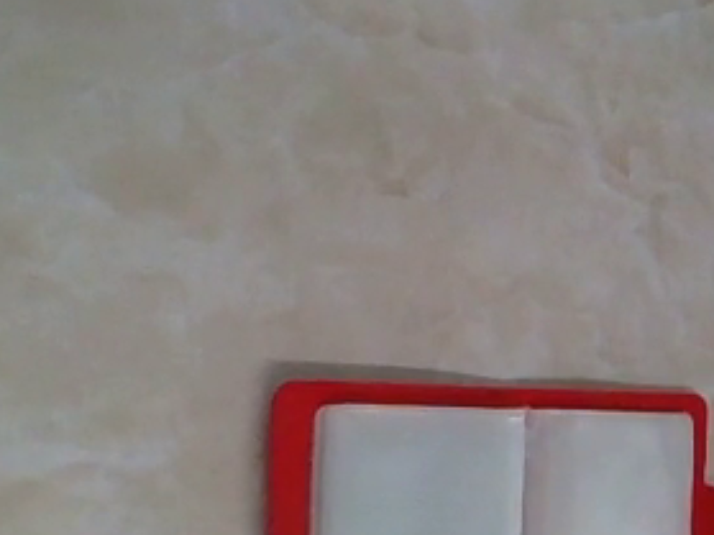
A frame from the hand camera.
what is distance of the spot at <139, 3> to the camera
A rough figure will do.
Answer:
Roughly 0.23 metres.
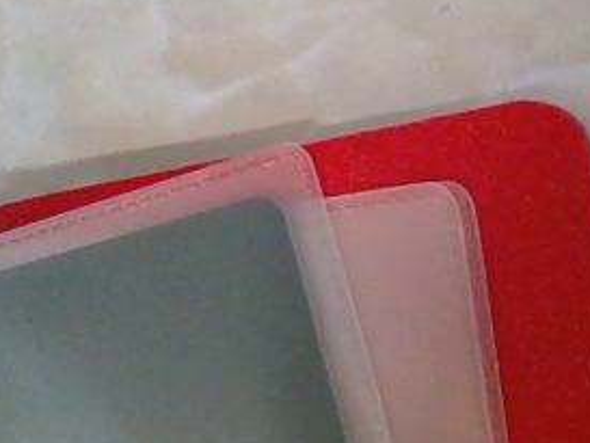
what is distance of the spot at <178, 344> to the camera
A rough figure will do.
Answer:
Roughly 0.10 metres.
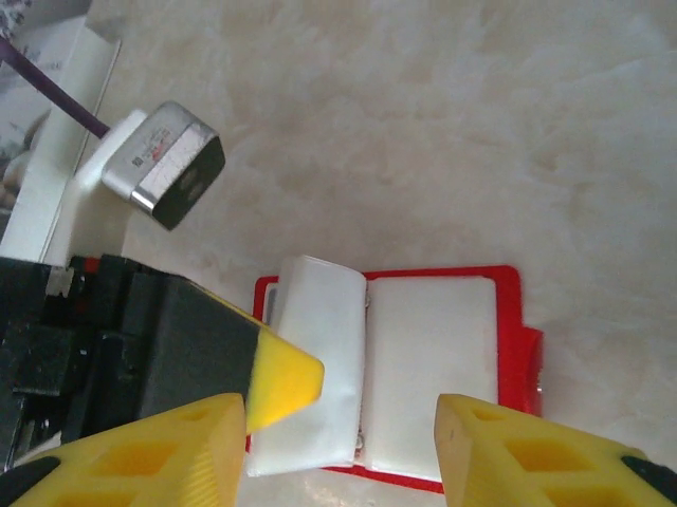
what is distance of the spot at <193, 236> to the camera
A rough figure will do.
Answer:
Roughly 0.32 metres.
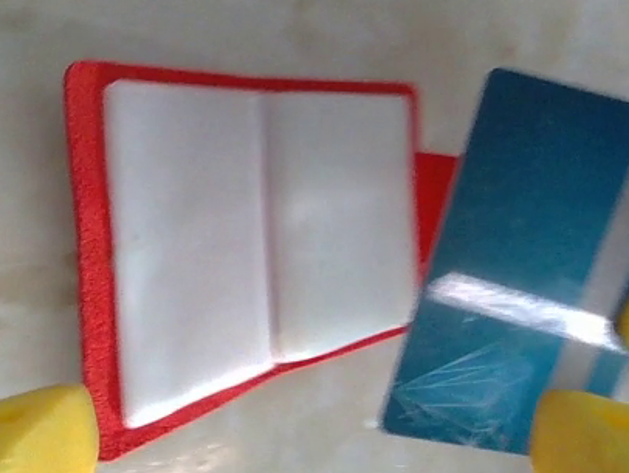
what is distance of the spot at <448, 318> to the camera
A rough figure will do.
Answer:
Roughly 0.14 metres.
